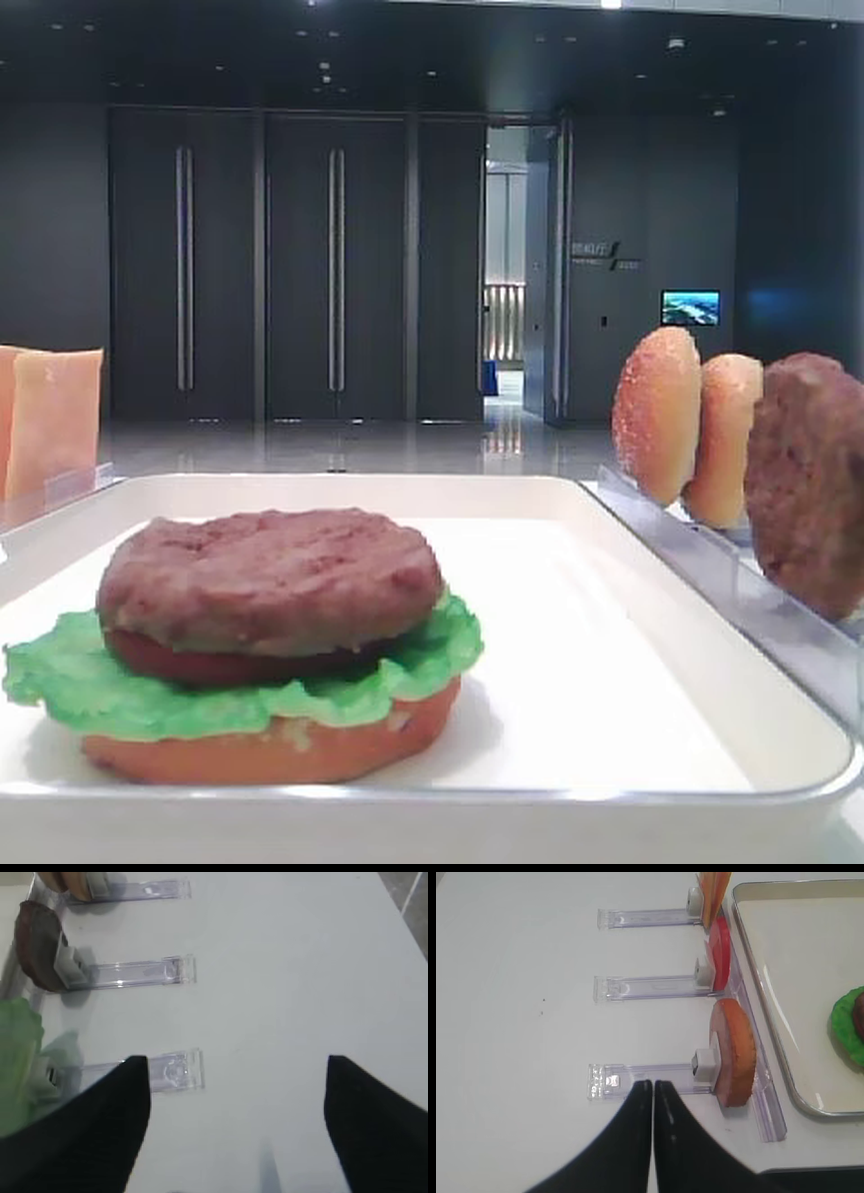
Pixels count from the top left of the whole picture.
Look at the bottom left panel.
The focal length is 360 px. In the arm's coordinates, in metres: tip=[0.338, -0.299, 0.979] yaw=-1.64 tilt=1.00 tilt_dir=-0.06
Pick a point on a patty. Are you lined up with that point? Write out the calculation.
Patty: at (36, 945)
Going straight down, the gripper lands at: (239, 1186)
Gap right in the picture ~ -0.184 m
Gap up in the picture ~ 0.188 m
Picture right, in the arm's axes = (cos(yaw), sin(yaw)) = (cos(-1.64), sin(-1.64)) = (-0.069, -0.998)
Picture up, in the arm's axes = (-sin(yaw), cos(yaw)) = (0.998, -0.069)
Move = gap right * picture right + gap up * picture up = -0.184 * (-0.069, -0.998) + 0.188 * (0.998, -0.069) = (0.200, 0.171) m
Target = tip + move = (0.338, -0.299) + (0.200, 0.171) = (0.538, -0.128) m
Distance to move = sqrt(0.200**2 + 0.171**2) = 0.263 m
Lined up (within 0.02 m)? 0.263 >= 0.02, so no
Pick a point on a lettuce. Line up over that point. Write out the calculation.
Lettuce: at (15, 1060)
Going straight down, the gripper lands at: (239, 1186)
Gap right in the picture ~ -0.174 m
Gap up in the picture ~ 0.080 m
Picture right, in the arm's axes = (cos(yaw), sin(yaw)) = (cos(-1.64), sin(-1.64)) = (-0.069, -0.998)
Picture up, in the arm's axes = (-sin(yaw), cos(yaw)) = (0.998, -0.069)
Move = gap right * picture right + gap up * picture up = -0.174 * (-0.069, -0.998) + 0.080 * (0.998, -0.069) = (0.092, 0.168) m
Target = tip + move = (0.338, -0.299) + (0.092, 0.168) = (0.430, -0.131) m
Distance to move = sqrt(0.092**2 + 0.168**2) = 0.192 m
Lined up before the move (within 0.02 m)? 0.192 >= 0.02, so no
